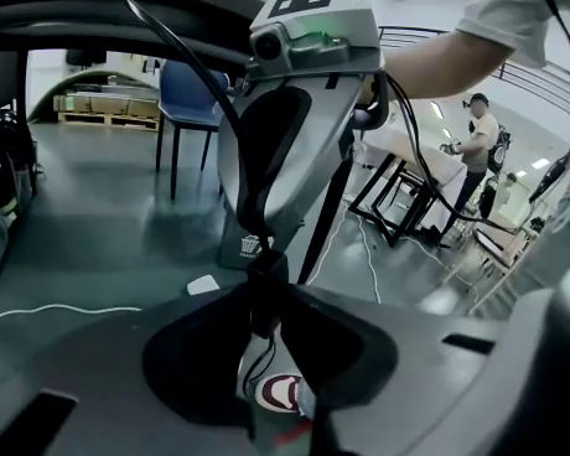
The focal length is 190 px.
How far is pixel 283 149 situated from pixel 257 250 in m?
0.592

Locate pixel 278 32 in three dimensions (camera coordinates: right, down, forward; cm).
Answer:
(0.0, -12.2, 8.0)

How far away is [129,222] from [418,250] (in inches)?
80.00

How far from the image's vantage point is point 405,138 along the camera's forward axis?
99.9 centimetres

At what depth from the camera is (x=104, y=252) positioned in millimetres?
504

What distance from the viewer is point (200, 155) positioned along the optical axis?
139.7 centimetres

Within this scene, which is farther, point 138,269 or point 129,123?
point 129,123

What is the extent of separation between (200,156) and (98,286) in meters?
1.248

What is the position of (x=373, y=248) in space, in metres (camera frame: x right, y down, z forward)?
(0.610, 0.152, 1.273)

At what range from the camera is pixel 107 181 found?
0.735 metres

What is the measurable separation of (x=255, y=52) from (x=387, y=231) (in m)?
1.607

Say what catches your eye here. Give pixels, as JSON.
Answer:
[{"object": "black lamp cord", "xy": [182, 50]}, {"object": "black switch block", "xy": [264, 278]}]

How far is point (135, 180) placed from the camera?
0.848m

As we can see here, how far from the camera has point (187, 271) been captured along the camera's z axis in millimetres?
624

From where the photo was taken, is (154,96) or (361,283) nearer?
(361,283)

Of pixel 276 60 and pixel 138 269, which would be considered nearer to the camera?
pixel 276 60

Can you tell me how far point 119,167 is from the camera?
0.861 metres

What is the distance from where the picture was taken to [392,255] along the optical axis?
129.1cm
